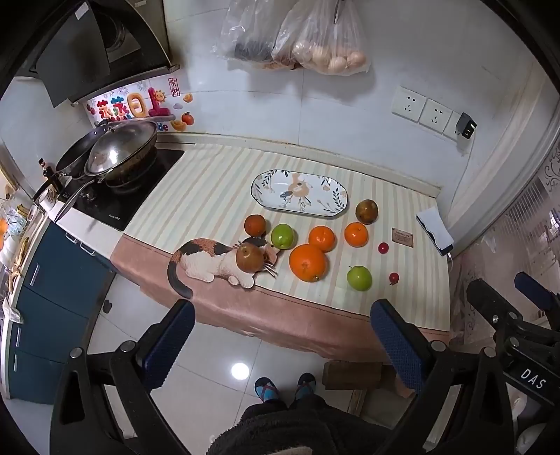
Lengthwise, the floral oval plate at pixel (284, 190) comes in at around 27.6 centimetres.
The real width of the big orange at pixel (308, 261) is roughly 8.3 centimetres.
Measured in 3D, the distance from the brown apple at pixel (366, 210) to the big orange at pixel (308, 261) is 21.8 centimetres.
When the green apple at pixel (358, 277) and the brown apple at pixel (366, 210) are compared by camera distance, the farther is the brown apple.
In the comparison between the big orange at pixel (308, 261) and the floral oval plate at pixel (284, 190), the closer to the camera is the big orange.
